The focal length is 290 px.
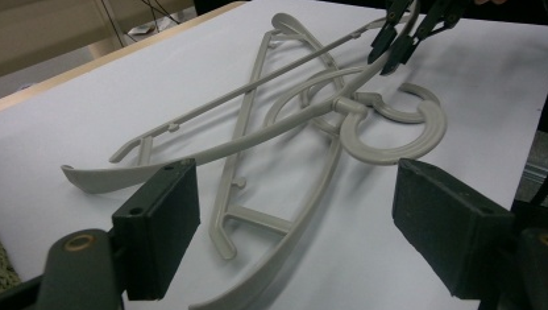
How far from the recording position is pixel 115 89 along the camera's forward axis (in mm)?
364

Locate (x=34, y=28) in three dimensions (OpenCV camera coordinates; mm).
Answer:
(-1066, -564, 1267)

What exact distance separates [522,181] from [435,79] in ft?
0.44

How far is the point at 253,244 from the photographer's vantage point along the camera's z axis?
19.1 cm

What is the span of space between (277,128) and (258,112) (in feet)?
0.26

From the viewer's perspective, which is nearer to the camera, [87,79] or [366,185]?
[366,185]

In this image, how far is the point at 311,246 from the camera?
0.614 ft

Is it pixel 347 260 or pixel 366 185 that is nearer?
pixel 347 260

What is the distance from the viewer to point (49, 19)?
128.6cm

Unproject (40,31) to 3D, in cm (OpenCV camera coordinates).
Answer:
(-105.6, -55.9, 128.3)

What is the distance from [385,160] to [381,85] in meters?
0.15

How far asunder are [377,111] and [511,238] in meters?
0.23

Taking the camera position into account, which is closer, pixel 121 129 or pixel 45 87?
pixel 121 129

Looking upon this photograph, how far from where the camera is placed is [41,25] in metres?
1.28

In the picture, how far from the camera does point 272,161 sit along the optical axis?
247 mm

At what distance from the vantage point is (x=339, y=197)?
214 millimetres

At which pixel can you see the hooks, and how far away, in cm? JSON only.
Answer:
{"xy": [389, 156], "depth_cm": 19.9}

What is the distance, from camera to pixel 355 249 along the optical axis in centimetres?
18.3
